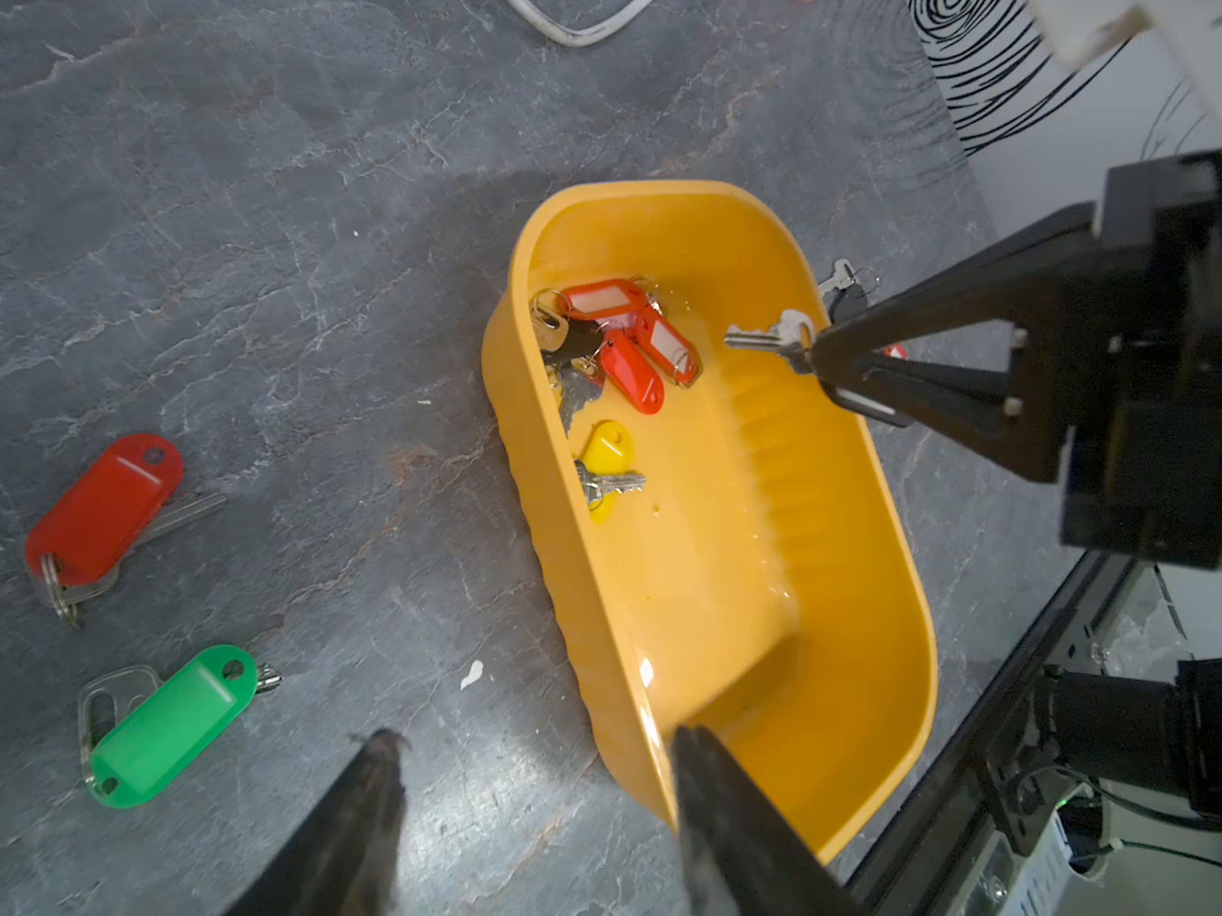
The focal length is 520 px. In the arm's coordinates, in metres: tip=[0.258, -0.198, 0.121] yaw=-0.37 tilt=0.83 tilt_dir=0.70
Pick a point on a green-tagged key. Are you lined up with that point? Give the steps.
Green-tagged key: at (147, 749)
Spot straight below the gripper: (396, 670)
Offset right in the picture ~ -0.073 m
Offset up in the picture ~ -0.016 m
Picture right, in the arm's axes = (cos(yaw), sin(yaw)) = (cos(-0.37), sin(-0.37)) = (0.932, -0.362)
Picture up, in the arm's axes = (-sin(yaw), cos(yaw)) = (0.362, 0.932)
Move = offset right * picture right + offset up * picture up = -0.073 * (0.932, -0.362) + (-0.016) * (0.362, 0.932) = (-0.074, 0.012) m
New position = tip + move = (0.258, -0.198) + (-0.074, 0.012) = (0.184, -0.186) m
Length of the move = sqrt((-0.074)**2 + 0.012**2) = 0.075 m
Lined up (within 0.02 m)? 0.075 >= 0.02, so no
